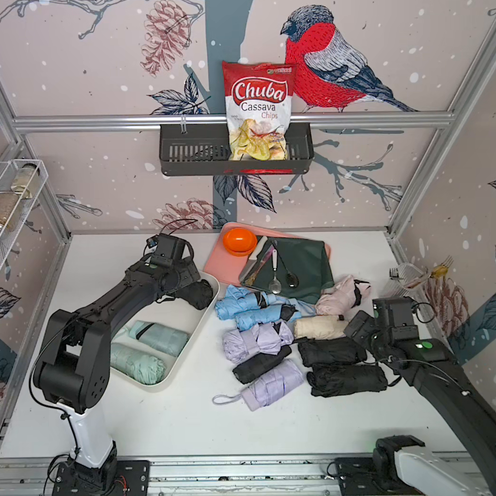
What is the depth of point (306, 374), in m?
0.89
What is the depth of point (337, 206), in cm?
122.6
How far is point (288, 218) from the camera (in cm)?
124.4
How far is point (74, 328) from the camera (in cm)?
53.2
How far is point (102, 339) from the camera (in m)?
0.49
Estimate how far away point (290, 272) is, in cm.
109.6
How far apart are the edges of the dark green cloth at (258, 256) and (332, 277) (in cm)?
24.0
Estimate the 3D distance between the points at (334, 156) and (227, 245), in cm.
43.7
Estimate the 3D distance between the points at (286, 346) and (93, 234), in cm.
78.6
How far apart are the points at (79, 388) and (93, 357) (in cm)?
4.8
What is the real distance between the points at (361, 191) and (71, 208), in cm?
100.3
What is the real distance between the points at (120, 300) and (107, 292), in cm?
3.3
